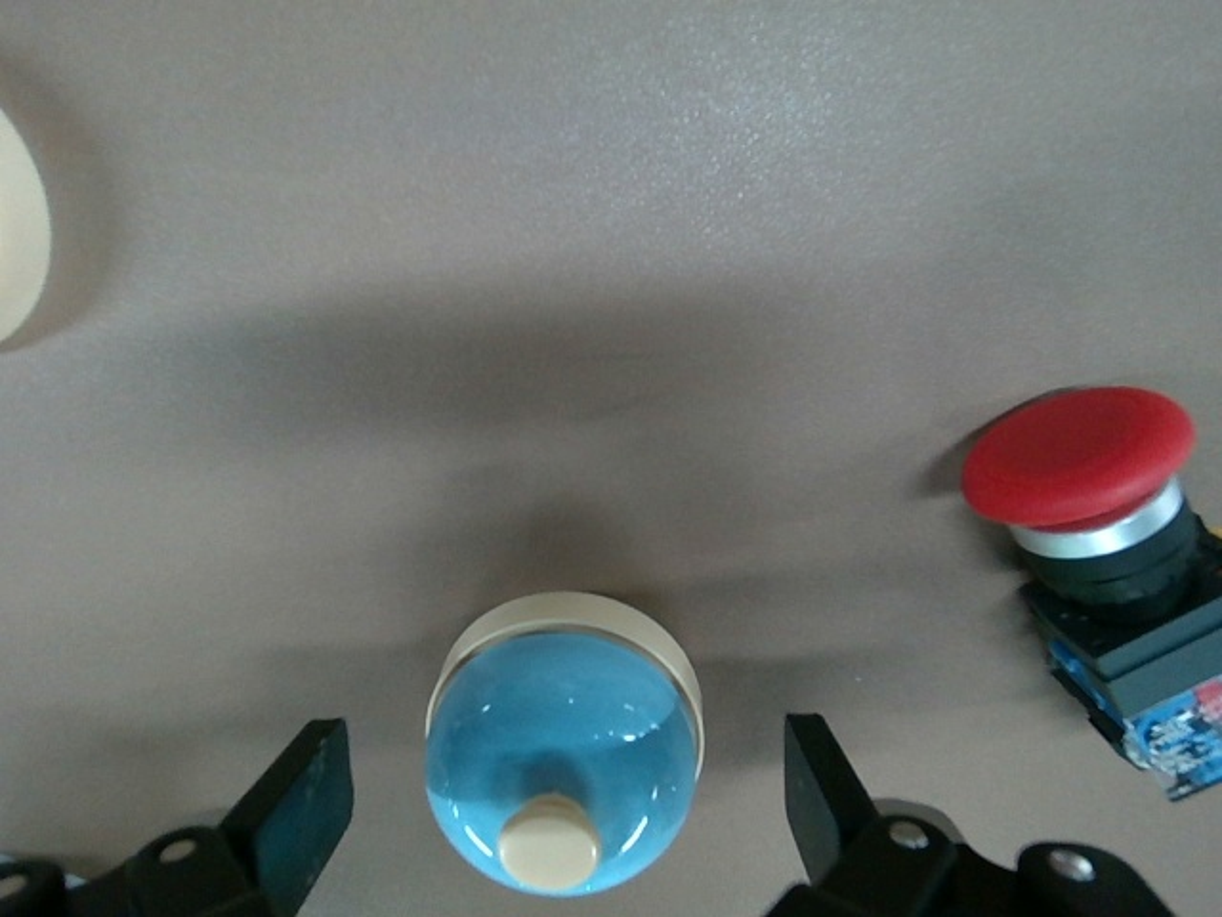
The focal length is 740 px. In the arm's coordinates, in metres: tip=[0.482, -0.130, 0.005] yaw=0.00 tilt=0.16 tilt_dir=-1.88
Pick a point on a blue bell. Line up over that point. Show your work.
Blue bell: at (566, 774)
Going straight down, the gripper lands at: (566, 730)
Offset right in the image ≈ 0.002 m
Offset up in the image ≈ 0.004 m
Image right, in the arm's axes = (cos(yaw), sin(yaw)) = (cos(0.00), sin(0.00)) = (1.000, 0.000)
Image up, in the arm's axes = (-sin(yaw), cos(yaw)) = (0.000, 1.000)
Move = offset right × image right + offset up × image up = 0.002 × (1.000, 0.000) + 0.004 × (0.000, 1.000) = (0.002, 0.004) m
Target = tip + move = (0.482, -0.130) + (0.002, 0.004) = (0.484, -0.126) m
Distance to move = √(0.002² + 0.004²) = 0.004 m
Already lined up (within 0.02 m)? 0.004 < 0.02, so yes
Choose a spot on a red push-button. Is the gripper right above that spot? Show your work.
Red push-button: at (1096, 497)
Going straight down, the gripper lands at: (566, 730)
Offset right in the image ≈ 0.095 m
Offset up in the image ≈ 0.061 m
Image right, in the arm's axes = (cos(yaw), sin(yaw)) = (cos(0.00), sin(0.00)) = (1.000, 0.000)
Image up, in the arm's axes = (-sin(yaw), cos(yaw)) = (0.000, 1.000)
Move = offset right × image right + offset up × image up = 0.095 × (1.000, 0.000) + 0.061 × (0.000, 1.000) = (0.095, 0.061) m
Target = tip + move = (0.482, -0.130) + (0.095, 0.061) = (0.577, -0.069) m
Distance to move = √(0.095² + 0.061²) = 0.113 m
Lined up (within 0.02 m)? 0.113 ≥ 0.02, so no
